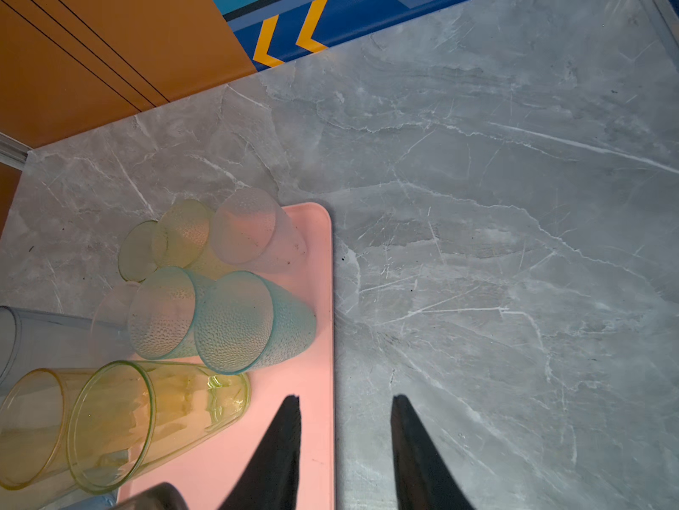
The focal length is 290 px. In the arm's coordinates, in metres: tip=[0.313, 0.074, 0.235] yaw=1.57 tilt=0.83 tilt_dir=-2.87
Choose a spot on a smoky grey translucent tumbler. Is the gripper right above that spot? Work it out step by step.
Smoky grey translucent tumbler: at (18, 341)
Going straight down, the gripper lands at: (413, 373)
Gap right in the picture ~ -0.361 m
Gap up in the picture ~ 0.024 m
Picture right, in the arm's axes = (cos(yaw), sin(yaw)) = (cos(1.57), sin(1.57)) = (0.001, 1.000)
Picture up, in the arm's axes = (-sin(yaw), cos(yaw)) = (-1.000, 0.001)
Move = gap right * picture right + gap up * picture up = -0.361 * (0.001, 1.000) + 0.024 * (-1.000, 0.001) = (-0.024, -0.361) m
New position = tip + move = (0.313, 0.074) + (-0.024, -0.361) = (0.289, -0.287) m
Distance to move = sqrt((-0.024)**2 + (-0.361)**2) = 0.362 m
Lined up (within 0.02 m)? 0.362 >= 0.02, so no
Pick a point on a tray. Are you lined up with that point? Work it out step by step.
Tray: at (205, 471)
Going straight down, the gripper lands at: (413, 373)
Gap right in the picture ~ -0.240 m
Gap up in the picture ~ -0.104 m
Picture right, in the arm's axes = (cos(yaw), sin(yaw)) = (cos(1.57), sin(1.57)) = (0.001, 1.000)
Picture up, in the arm's axes = (-sin(yaw), cos(yaw)) = (-1.000, 0.001)
Move = gap right * picture right + gap up * picture up = -0.240 * (0.001, 1.000) + (-0.104) * (-1.000, 0.001) = (0.104, -0.240) m
New position = tip + move = (0.313, 0.074) + (0.104, -0.240) = (0.417, -0.166) m
Distance to move = sqrt(0.104**2 + (-0.240)**2) = 0.262 m
Lined up (within 0.02 m)? 0.262 >= 0.02, so no
